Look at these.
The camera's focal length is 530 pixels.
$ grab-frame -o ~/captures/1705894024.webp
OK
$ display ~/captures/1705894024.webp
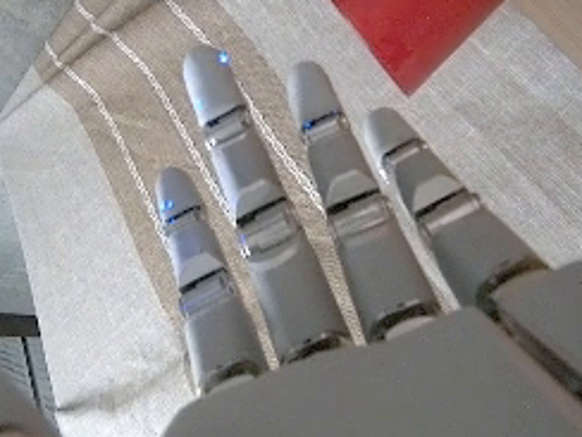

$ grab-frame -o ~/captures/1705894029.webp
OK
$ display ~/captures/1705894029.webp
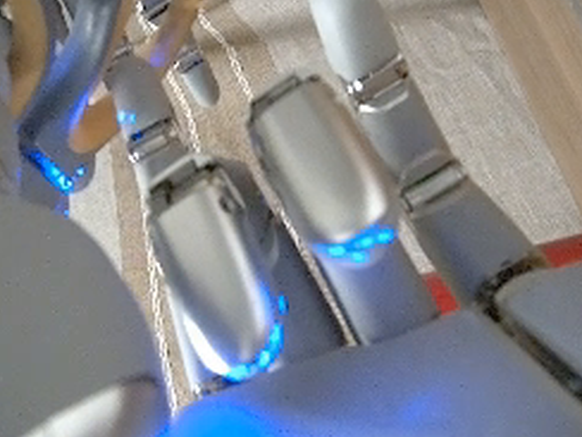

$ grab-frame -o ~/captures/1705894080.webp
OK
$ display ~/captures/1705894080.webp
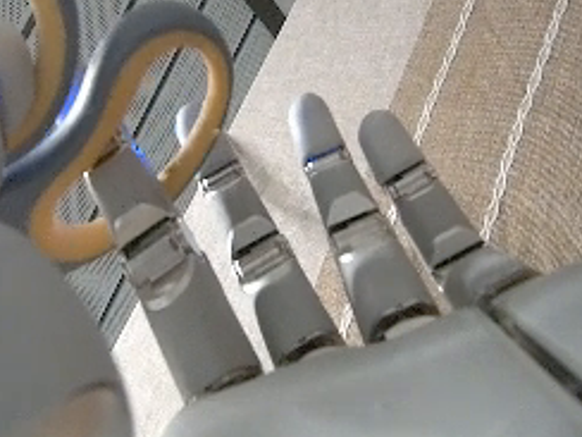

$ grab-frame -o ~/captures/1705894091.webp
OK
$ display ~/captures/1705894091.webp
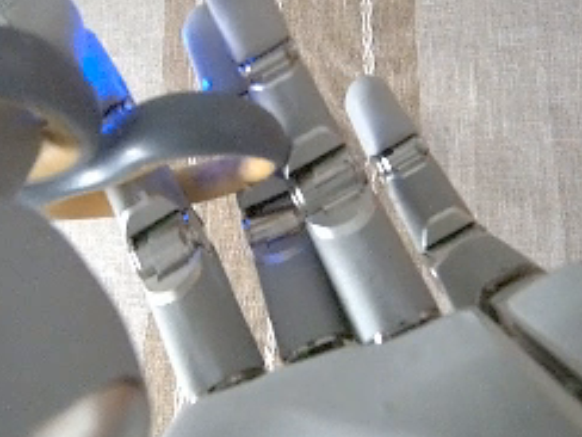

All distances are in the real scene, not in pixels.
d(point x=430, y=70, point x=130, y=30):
401mm.
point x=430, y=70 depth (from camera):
599mm.
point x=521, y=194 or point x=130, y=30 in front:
Point x=521, y=194.
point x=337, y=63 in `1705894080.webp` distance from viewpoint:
775mm.
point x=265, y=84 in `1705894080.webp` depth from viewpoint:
835mm.
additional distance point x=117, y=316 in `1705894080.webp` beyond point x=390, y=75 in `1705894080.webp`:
618mm.
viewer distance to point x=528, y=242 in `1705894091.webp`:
550mm.
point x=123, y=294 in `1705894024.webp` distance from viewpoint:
795mm.
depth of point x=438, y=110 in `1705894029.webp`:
656mm.
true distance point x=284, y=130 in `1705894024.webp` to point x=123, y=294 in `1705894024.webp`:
342mm.
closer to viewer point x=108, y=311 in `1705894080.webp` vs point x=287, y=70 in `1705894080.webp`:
Point x=287, y=70 in `1705894080.webp`.
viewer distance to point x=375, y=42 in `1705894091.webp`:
620mm.
